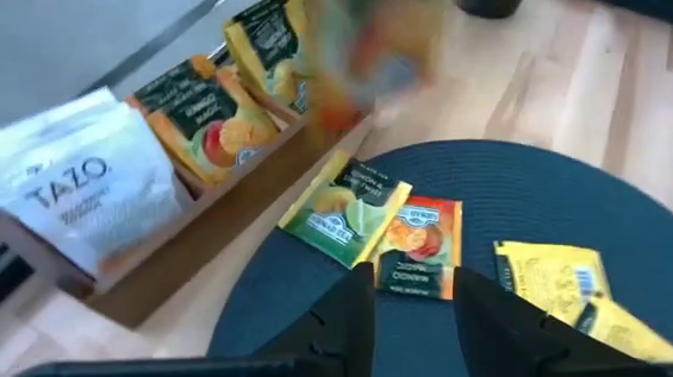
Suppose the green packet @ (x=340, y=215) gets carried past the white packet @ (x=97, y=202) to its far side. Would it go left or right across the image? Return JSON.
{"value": "left"}
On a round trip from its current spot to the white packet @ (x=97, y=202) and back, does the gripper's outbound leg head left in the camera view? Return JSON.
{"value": "yes"}
